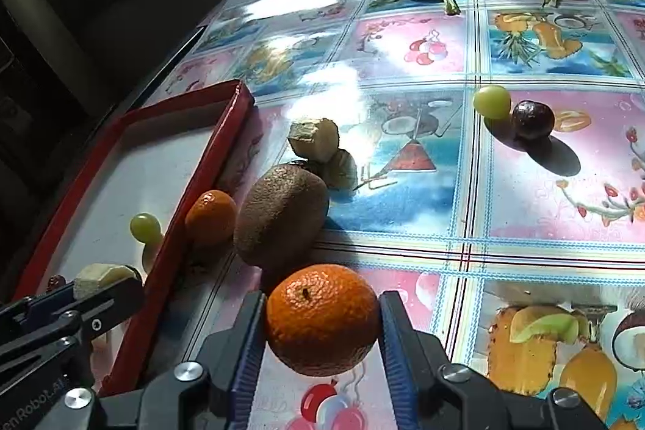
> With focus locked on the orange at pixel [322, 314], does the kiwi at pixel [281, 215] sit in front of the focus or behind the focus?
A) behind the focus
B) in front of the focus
A
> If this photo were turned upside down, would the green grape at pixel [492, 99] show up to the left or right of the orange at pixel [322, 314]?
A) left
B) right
A
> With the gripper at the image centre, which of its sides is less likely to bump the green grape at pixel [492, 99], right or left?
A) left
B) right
A
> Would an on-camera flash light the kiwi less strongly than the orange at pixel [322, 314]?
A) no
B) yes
B
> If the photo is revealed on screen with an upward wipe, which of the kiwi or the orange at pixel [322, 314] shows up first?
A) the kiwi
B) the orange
B
